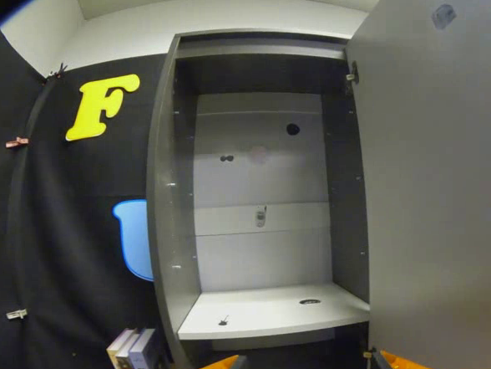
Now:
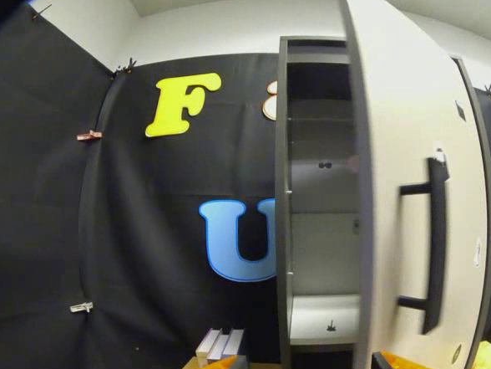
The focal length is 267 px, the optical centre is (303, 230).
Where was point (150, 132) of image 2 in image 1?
[70, 136]
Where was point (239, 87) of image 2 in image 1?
[154, 87]
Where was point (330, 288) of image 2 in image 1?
[230, 283]
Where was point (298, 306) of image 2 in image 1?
[199, 302]
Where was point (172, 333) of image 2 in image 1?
[99, 335]
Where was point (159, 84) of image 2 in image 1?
[82, 87]
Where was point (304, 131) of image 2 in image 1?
[204, 126]
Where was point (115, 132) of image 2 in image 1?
[39, 138]
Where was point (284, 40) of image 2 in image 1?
[177, 37]
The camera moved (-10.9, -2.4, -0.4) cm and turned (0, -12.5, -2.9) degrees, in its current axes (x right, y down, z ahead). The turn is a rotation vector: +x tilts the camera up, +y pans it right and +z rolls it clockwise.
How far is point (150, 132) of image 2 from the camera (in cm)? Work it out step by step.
Match in image 1: (70, 136)
Lens distortion: too large to triangulate
Estimated depth ≈ 81.6 cm
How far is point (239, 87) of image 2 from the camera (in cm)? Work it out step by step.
Match in image 1: (154, 87)
Lens distortion: too large to triangulate
Estimated depth ≈ 87.6 cm
